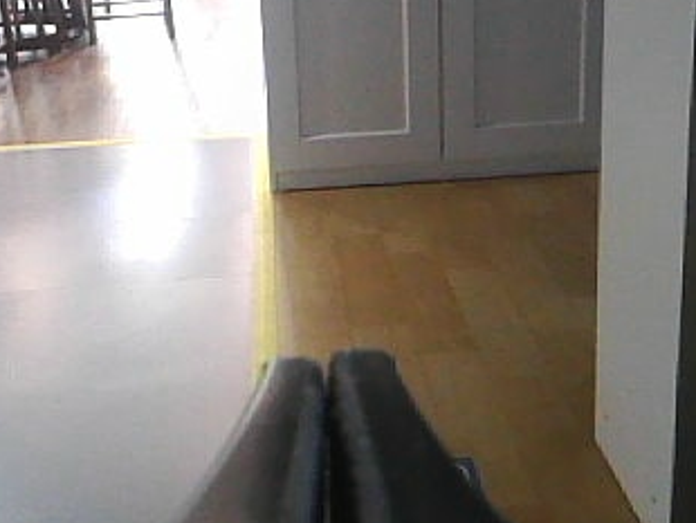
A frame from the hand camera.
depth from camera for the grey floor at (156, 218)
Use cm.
About 299.2 centimetres.

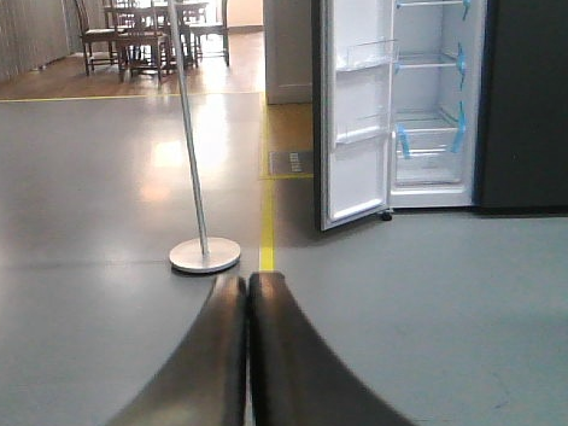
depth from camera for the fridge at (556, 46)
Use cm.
About 229.6 centimetres.

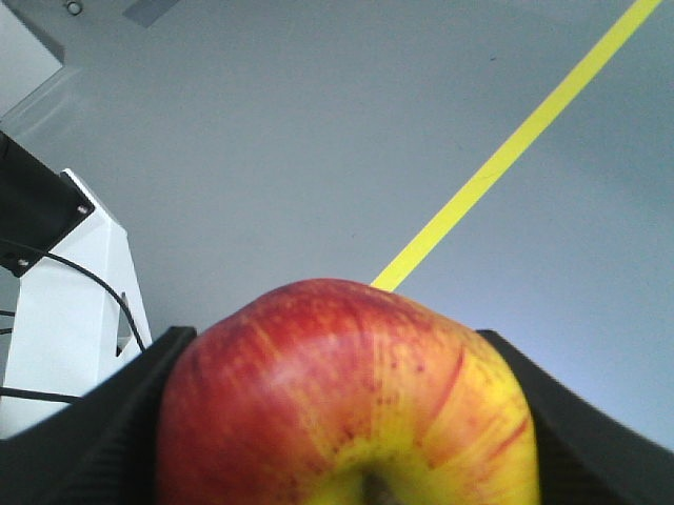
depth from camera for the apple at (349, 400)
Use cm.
About 8.3 centimetres.

